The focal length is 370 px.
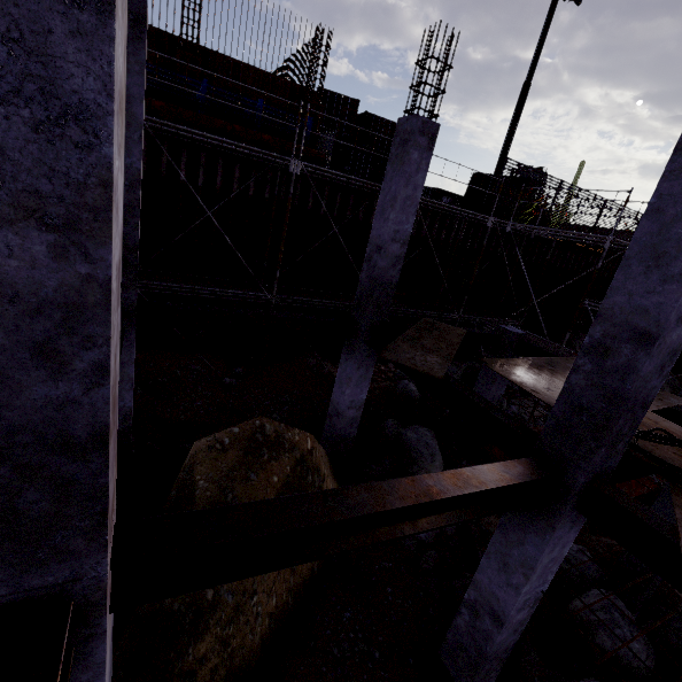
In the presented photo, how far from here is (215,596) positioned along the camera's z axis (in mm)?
4926

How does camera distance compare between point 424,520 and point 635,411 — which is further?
point 635,411

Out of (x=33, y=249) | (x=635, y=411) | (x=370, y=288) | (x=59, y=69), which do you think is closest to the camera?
(x=59, y=69)

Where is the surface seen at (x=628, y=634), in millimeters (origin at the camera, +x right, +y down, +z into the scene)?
(5120, 5226, 6534)

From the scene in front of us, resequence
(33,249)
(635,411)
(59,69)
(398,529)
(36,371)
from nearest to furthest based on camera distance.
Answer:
1. (59,69)
2. (33,249)
3. (36,371)
4. (398,529)
5. (635,411)

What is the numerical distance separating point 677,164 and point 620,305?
4.38 ft

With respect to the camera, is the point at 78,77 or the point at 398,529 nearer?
the point at 78,77

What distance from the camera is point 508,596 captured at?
4.71 metres

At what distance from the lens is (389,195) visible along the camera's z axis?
24.5 feet

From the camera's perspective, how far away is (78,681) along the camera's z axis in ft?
6.78

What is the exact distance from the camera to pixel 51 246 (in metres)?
1.28

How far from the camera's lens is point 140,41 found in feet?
15.9

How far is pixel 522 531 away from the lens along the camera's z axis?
4.58 meters

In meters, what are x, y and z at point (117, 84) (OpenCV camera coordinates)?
(-0.78, -0.90, 1.29)

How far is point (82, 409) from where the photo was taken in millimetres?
1522

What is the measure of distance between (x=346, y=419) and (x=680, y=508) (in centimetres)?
614

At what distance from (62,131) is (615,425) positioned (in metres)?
4.84

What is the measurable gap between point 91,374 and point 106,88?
3.39 feet

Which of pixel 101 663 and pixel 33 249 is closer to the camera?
pixel 33 249

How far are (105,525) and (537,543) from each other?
465 cm

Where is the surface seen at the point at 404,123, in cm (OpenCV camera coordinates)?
(123, -418, 713)

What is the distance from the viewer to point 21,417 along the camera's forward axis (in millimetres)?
1436

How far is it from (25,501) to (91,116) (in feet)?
5.15
